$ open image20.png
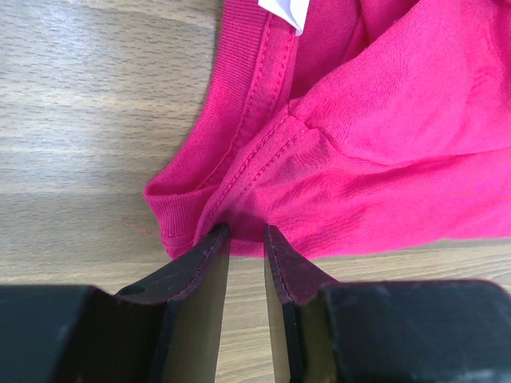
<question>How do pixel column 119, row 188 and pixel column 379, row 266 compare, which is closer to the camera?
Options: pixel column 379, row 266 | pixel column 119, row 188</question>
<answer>pixel column 119, row 188</answer>
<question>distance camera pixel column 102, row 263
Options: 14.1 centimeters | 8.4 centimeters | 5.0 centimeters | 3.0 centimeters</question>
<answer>14.1 centimeters</answer>
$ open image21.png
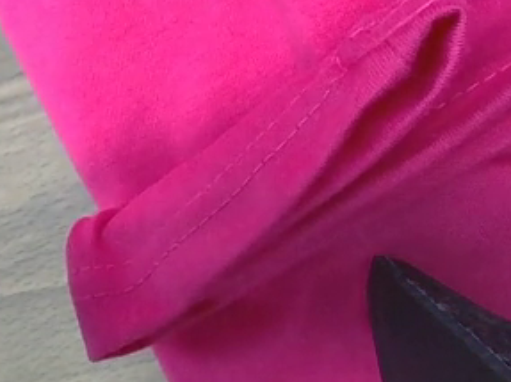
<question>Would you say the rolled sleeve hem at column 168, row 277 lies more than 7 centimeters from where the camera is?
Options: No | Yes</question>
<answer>Yes</answer>
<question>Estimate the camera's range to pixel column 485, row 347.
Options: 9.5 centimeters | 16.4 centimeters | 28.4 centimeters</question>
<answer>9.5 centimeters</answer>
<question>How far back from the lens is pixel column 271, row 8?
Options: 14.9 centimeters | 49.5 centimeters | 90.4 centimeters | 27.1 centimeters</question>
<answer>14.9 centimeters</answer>
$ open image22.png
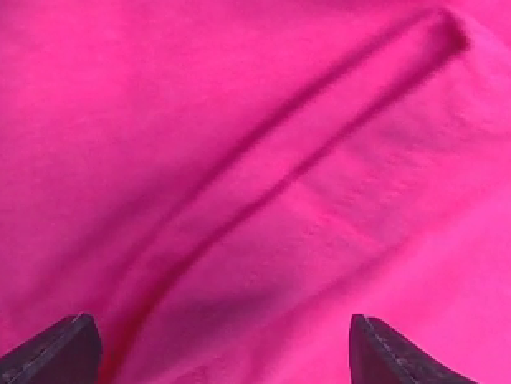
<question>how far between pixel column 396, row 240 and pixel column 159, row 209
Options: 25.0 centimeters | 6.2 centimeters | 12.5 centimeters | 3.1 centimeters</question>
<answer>6.2 centimeters</answer>
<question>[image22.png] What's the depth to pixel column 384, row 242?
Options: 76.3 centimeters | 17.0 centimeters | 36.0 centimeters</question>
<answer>17.0 centimeters</answer>
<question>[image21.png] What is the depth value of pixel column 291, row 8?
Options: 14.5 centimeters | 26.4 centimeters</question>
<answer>14.5 centimeters</answer>
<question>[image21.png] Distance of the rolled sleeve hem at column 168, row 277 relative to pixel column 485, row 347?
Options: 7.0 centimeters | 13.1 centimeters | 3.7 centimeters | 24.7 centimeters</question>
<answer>7.0 centimeters</answer>
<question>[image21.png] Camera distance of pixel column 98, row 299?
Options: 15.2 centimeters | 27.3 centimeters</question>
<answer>15.2 centimeters</answer>
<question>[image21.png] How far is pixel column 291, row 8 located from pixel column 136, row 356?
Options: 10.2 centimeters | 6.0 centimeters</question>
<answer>10.2 centimeters</answer>
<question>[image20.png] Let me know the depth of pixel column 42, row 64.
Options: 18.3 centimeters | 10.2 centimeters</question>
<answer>10.2 centimeters</answer>
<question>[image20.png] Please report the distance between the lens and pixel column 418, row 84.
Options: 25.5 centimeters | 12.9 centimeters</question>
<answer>12.9 centimeters</answer>
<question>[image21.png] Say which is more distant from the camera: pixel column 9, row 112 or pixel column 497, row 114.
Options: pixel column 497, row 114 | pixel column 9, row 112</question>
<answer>pixel column 9, row 112</answer>
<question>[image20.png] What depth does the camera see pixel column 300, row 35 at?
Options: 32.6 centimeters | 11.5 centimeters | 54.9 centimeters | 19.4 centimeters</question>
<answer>11.5 centimeters</answer>
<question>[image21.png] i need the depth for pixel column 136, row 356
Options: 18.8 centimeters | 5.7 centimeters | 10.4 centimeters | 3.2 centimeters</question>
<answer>18.8 centimeters</answer>
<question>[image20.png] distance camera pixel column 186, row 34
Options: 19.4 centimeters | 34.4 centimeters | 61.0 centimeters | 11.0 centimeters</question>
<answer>11.0 centimeters</answer>
